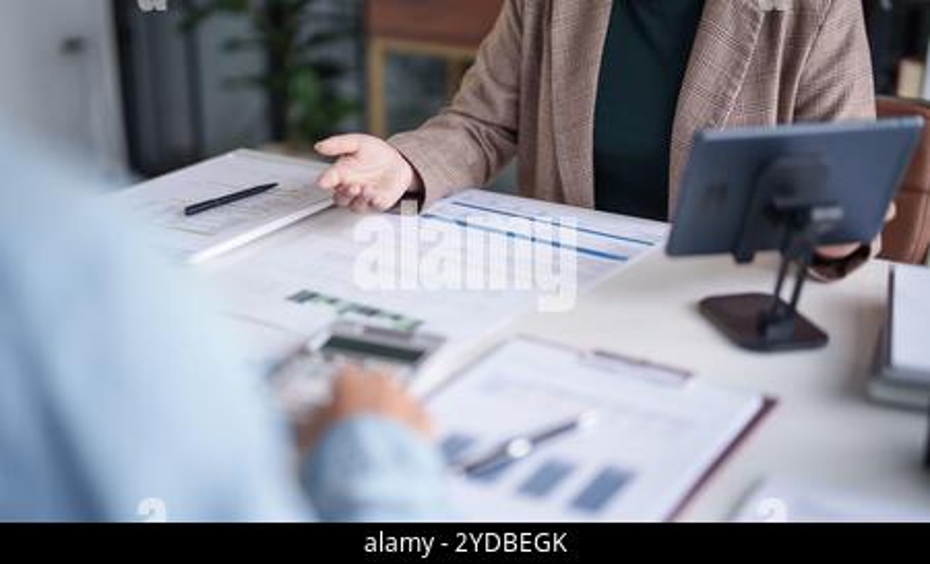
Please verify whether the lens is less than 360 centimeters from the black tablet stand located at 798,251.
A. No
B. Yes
B
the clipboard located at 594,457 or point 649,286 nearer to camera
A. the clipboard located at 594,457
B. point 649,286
A
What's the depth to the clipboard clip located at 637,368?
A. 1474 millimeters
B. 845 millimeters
A
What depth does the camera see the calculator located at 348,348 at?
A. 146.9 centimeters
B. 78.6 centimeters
A
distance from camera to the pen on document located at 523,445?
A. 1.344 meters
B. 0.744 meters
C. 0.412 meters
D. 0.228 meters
A
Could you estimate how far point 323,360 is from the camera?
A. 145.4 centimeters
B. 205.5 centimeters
A
